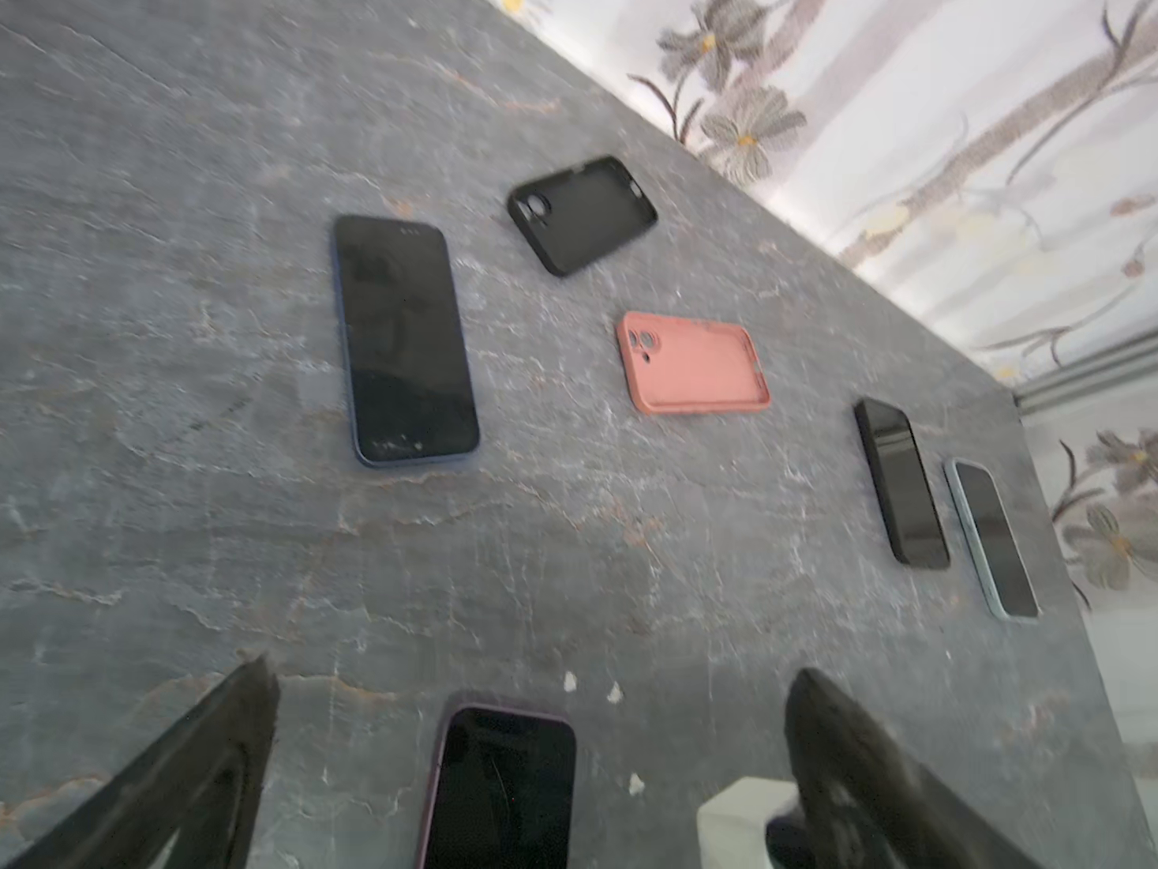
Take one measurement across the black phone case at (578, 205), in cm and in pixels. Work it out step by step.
Real size: about 7.7 cm
Edge pixels: (560, 171), (605, 255)
Size in pixels = sqrt((605 - 560)^2 + (255 - 171)^2) = 95 px
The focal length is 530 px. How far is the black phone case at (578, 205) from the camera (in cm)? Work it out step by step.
Distance = focal length * real size / size in pixels = 530 * 7.7 / 95 = 43.0 cm
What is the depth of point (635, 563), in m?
0.33
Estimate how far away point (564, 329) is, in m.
0.38
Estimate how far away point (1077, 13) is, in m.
0.46
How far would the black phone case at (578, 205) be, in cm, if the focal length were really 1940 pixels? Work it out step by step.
Distance = focal length * real size / size in pixels = 1940 * 7.7 / 95 = 157.2 cm
